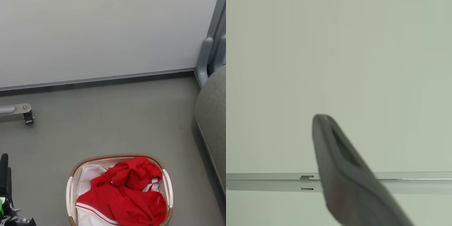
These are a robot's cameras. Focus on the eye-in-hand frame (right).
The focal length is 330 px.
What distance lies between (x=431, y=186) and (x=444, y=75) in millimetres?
346

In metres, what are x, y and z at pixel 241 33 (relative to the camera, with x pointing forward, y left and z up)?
(0.652, 0.197, 0.169)

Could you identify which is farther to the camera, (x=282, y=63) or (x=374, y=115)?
(x=374, y=115)

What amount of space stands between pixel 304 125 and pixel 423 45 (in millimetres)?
309

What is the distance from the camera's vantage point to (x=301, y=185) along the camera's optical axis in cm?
95.2

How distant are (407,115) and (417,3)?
10.44 inches

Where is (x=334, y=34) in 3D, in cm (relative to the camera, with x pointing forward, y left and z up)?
(68.0, 0.8, 16.1)

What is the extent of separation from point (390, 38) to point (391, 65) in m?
0.063

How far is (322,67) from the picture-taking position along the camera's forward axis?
72.6 centimetres

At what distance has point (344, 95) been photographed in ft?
2.542

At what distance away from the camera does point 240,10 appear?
624 mm

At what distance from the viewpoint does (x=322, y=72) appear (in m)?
0.732

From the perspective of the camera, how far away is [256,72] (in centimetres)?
71.2

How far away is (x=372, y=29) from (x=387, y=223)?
2.101ft

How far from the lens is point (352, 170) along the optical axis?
8.5 centimetres

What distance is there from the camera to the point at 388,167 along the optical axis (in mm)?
929

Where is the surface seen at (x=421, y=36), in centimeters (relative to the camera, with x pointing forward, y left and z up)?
(70.4, -15.6, 15.2)

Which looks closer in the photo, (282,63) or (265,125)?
(282,63)

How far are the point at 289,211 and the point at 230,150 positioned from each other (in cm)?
29.6

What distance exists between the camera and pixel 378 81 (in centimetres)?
76.1

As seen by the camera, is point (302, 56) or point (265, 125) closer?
point (302, 56)
